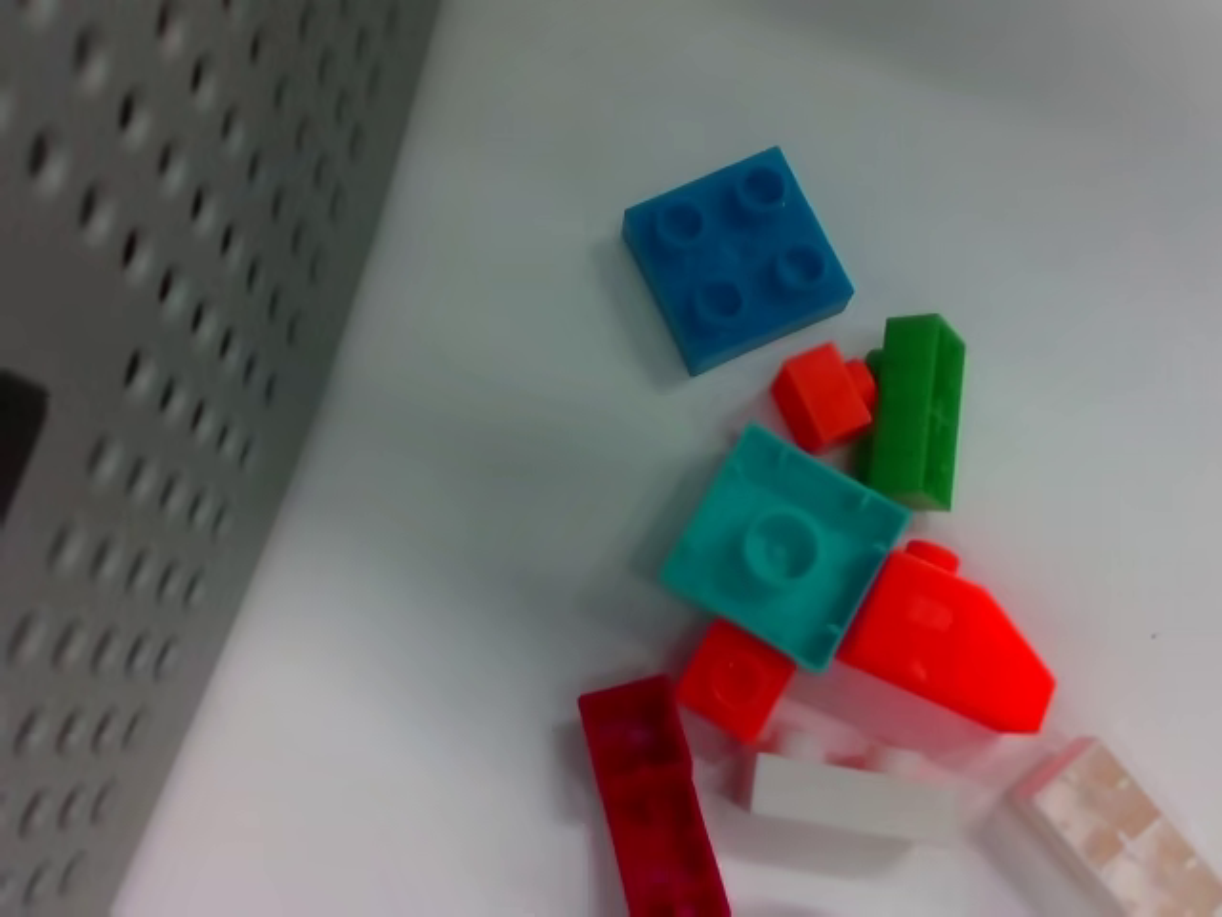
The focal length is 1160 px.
Taking x to grow rightward, would the offset dx = x_object - x_centre for the green block near (919,367) be negative or positive?
Answer: positive
Which side of the photo is the green block near (919,367) on, right or left?
Answer: right
